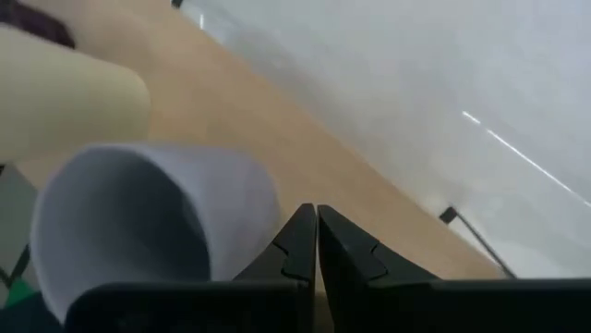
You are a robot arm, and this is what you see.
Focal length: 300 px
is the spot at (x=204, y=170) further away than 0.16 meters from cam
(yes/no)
no

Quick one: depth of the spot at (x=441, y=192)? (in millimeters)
That's 313 millimeters.

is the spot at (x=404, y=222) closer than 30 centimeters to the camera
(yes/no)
yes

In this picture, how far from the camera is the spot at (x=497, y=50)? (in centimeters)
About 28.5 centimeters.

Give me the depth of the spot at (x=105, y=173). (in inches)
About 5.1 inches.

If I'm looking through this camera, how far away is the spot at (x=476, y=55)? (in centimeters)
Depth: 29.0 centimeters.

